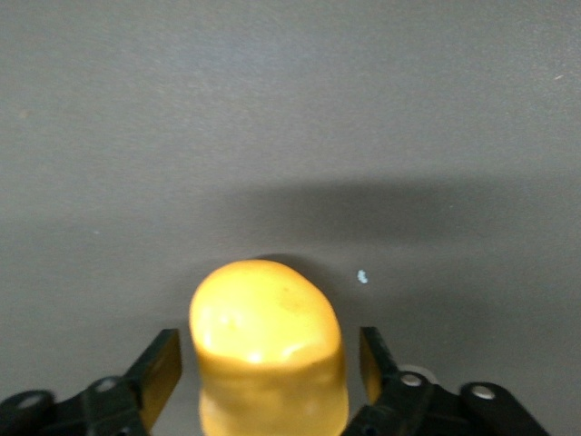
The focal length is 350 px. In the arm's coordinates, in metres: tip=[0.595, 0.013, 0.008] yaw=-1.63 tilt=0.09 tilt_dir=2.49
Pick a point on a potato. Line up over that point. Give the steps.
Potato: pixel (268, 340)
Going straight down, the gripper lands at: (271, 355)
Gap right in the picture ≈ 0.004 m
Gap up in the picture ≈ 0.028 m
Picture right, in the arm's axes = (cos(yaw), sin(yaw)) = (cos(-1.63), sin(-1.63)) = (-0.059, -0.998)
Picture up, in the arm's axes = (-sin(yaw), cos(yaw)) = (0.998, -0.059)
Move = gap right * picture right + gap up * picture up = 0.004 * (-0.059, -0.998) + 0.028 * (0.998, -0.059) = (0.028, -0.006) m
Target = tip + move = (0.595, 0.013) + (0.028, -0.006) = (0.623, 0.007) m
Length of the move = sqrt(0.028^2 + (-0.006)^2) = 0.029 m
Lined up before the move (within 0.02 m)? 0.029 >= 0.02, so no
